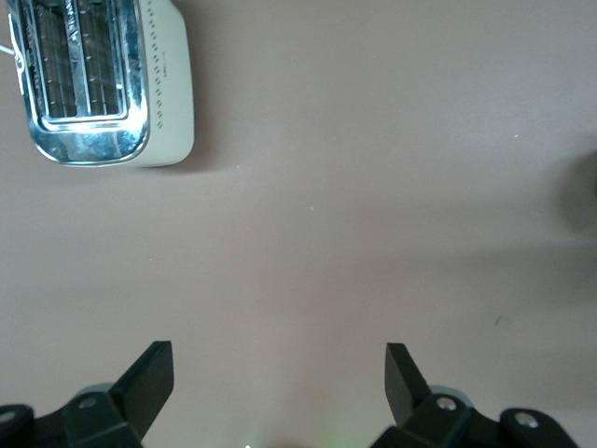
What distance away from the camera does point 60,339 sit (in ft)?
2.206

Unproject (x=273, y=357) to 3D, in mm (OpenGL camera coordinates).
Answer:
(-50, -235, -654)

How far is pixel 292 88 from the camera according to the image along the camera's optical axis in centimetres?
57.5

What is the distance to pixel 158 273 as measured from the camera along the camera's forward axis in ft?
2.100

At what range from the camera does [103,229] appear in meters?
0.632

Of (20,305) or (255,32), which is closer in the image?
(255,32)

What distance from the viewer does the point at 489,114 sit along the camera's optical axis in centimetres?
56.5

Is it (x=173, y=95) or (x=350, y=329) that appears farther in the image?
(x=350, y=329)

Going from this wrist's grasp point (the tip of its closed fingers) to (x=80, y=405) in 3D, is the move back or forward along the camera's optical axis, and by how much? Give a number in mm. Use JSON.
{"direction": "back", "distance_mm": 60}

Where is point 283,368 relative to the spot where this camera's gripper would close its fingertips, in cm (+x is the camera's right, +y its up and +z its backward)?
(-2.3, -19.3, -49.2)

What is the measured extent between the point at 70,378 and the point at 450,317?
0.714m

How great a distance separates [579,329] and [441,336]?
0.232 meters

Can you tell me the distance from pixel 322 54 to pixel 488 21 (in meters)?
0.255

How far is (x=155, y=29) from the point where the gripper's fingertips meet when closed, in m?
0.452

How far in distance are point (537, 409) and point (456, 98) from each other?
56.2 cm

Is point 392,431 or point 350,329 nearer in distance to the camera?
point 392,431

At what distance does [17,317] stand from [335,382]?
0.604 meters

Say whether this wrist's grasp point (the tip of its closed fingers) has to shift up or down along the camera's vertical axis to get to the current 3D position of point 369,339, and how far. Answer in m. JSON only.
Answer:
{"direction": "down", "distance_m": 0.134}

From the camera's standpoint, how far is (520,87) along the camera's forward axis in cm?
55.6

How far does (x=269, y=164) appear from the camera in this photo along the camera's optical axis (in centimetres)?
59.7

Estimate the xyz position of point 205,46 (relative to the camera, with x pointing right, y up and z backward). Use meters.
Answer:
(-0.152, 0.290, -0.572)

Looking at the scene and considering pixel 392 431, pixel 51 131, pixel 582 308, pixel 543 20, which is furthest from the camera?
pixel 582 308

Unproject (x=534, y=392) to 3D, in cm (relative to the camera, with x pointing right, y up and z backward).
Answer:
(41.3, -29.2, -63.7)

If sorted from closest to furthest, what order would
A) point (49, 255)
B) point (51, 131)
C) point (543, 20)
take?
point (51, 131), point (543, 20), point (49, 255)

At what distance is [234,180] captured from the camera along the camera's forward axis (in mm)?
605

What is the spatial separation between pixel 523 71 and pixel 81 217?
766 millimetres

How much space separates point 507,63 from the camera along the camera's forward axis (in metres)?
0.551
